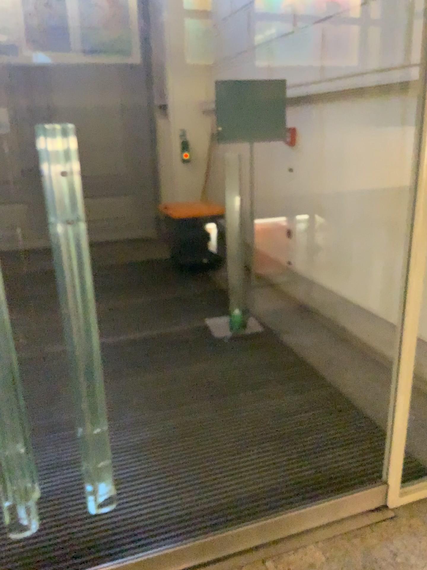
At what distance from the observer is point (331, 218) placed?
11.9 feet

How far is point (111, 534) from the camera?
6.23 feet

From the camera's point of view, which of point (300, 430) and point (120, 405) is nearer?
point (300, 430)

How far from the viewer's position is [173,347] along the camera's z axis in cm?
354

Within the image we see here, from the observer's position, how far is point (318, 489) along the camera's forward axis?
6.86 feet

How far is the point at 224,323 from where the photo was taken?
372 centimetres

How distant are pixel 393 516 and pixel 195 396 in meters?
1.28

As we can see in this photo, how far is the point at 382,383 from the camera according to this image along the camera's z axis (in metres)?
2.96

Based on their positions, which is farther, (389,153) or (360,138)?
(360,138)

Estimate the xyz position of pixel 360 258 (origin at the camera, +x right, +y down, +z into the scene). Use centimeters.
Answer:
(103, -14, 334)

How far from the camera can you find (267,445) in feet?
7.92

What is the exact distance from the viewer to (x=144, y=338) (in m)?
3.68

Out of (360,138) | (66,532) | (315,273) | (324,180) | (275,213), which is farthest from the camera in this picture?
(275,213)

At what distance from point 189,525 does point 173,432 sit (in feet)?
2.09

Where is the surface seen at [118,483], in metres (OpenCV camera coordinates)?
(-0.42, 0.90, 2.12)

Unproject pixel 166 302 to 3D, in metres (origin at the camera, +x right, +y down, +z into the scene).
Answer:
(-0.42, 0.22, 4.45)

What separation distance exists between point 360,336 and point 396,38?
1917 mm

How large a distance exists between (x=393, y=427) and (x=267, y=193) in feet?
9.91

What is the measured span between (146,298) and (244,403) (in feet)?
6.67

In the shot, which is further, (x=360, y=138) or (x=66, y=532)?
(x=360, y=138)

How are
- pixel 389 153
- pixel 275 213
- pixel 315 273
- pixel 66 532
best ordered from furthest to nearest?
1. pixel 275 213
2. pixel 315 273
3. pixel 389 153
4. pixel 66 532

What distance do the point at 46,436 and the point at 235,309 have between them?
208 centimetres

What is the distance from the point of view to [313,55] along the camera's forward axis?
354 cm
